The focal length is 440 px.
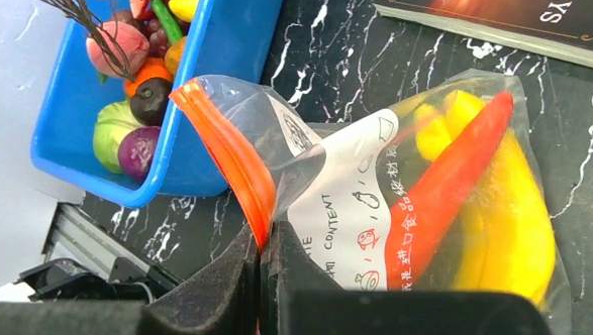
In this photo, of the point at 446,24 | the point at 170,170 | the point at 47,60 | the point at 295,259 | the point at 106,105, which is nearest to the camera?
the point at 295,259

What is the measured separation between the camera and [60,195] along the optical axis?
748 mm

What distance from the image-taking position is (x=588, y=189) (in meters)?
0.31

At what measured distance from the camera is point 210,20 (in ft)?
1.40

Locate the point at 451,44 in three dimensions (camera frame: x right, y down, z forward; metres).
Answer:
(0.137, -0.109, 0.393)

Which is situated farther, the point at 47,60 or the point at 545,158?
the point at 47,60

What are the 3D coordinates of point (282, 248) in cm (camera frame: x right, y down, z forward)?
(-0.4, 2.1, 11.4)

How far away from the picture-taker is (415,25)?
0.42 m

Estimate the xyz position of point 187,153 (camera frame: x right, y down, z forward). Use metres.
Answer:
(-0.109, -0.013, 0.436)

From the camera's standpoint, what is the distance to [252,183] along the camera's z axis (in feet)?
0.43

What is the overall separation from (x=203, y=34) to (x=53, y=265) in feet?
1.00

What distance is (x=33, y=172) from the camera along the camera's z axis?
2.322ft

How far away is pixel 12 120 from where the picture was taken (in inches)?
26.22

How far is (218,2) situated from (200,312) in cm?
40.6

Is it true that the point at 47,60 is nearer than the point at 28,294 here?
No

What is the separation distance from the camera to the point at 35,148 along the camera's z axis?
22.33 inches

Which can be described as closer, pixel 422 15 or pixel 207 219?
pixel 422 15

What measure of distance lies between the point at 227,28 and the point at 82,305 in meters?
0.45

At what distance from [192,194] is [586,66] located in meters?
0.38

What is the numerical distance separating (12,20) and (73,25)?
0.12 metres

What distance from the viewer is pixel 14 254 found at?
0.72 metres

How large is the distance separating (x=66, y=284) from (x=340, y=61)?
36.7 cm

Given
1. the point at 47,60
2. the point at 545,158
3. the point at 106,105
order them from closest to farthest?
the point at 545,158, the point at 106,105, the point at 47,60
